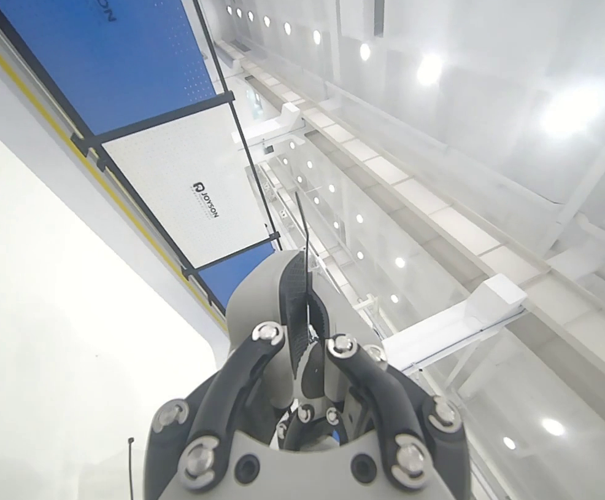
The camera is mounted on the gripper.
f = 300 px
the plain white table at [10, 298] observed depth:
10.3 inches
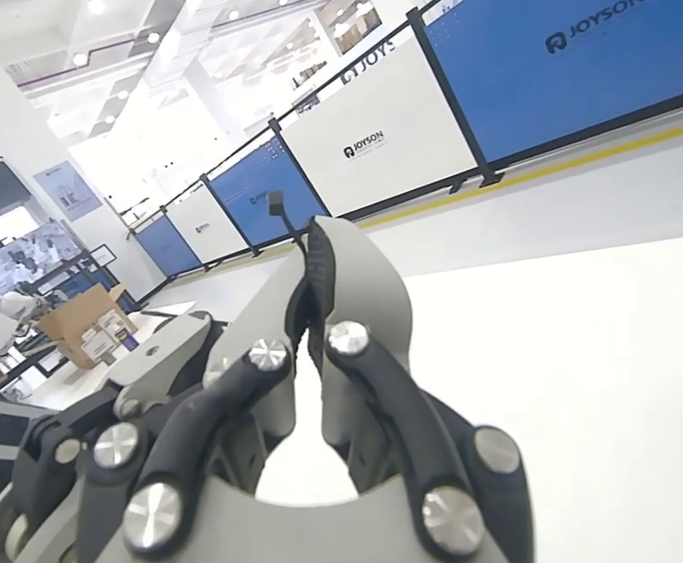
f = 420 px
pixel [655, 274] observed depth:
15.4 inches
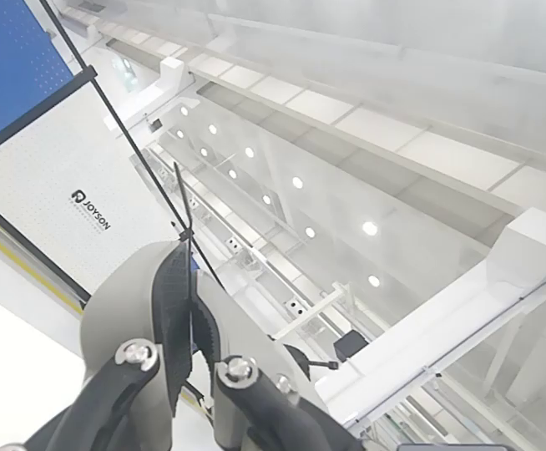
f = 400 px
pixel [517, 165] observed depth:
138.1 inches
